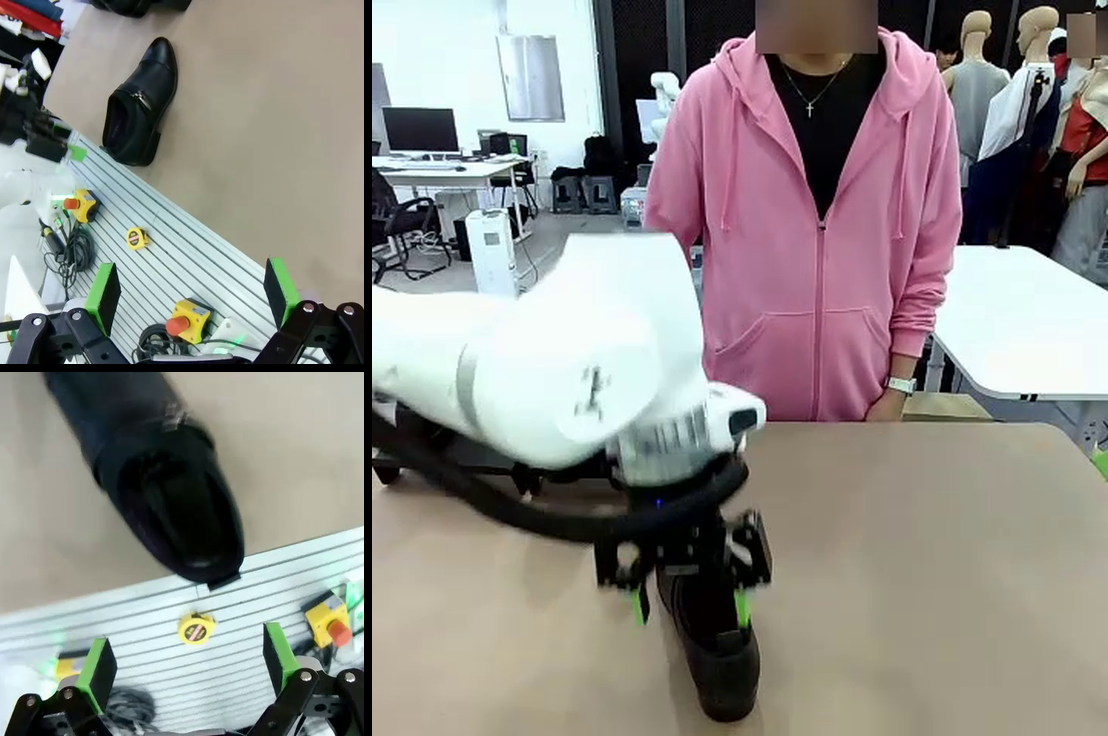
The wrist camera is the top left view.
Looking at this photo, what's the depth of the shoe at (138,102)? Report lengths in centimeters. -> 47.0 cm
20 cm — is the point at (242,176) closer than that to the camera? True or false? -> False
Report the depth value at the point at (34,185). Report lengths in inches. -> 31.2 in
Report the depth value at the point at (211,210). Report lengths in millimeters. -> 450 mm
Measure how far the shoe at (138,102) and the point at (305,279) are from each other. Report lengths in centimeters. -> 39.5 cm
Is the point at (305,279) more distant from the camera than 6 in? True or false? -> True
